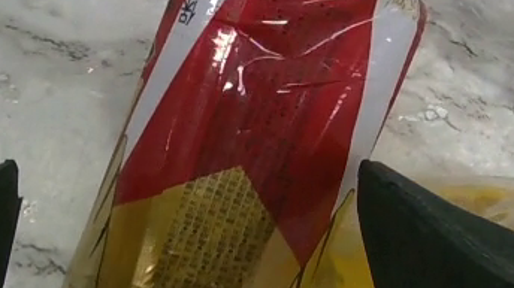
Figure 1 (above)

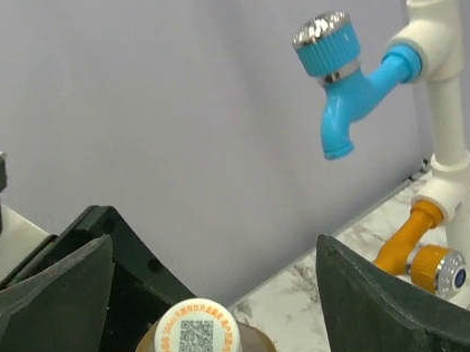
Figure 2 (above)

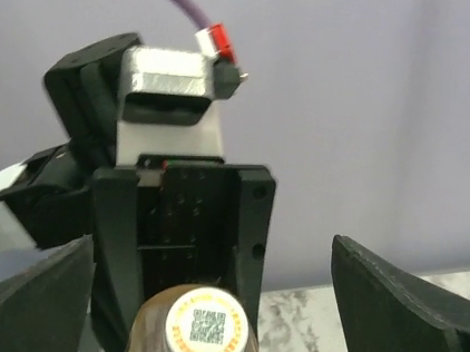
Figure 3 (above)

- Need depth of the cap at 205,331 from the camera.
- The scene depth at the cap at 205,331 is 5.9 inches.
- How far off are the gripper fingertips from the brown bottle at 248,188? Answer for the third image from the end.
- The brown bottle at 248,188 is located 0.7 inches from the end effector's fingertips.
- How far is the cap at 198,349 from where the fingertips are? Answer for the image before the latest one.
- The Euclidean distance from the gripper fingertips to the cap at 198,349 is 1.3 inches.
